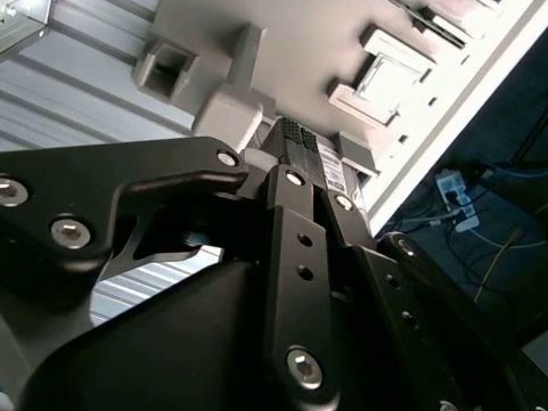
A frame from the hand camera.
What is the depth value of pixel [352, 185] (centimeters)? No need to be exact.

34 cm

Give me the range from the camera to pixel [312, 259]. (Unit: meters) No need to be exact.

0.09 m

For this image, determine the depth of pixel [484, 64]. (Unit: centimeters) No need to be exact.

36 cm

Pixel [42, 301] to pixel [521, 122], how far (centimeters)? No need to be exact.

140 cm

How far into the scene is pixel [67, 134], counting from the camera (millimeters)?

393 mm

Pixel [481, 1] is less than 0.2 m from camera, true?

No

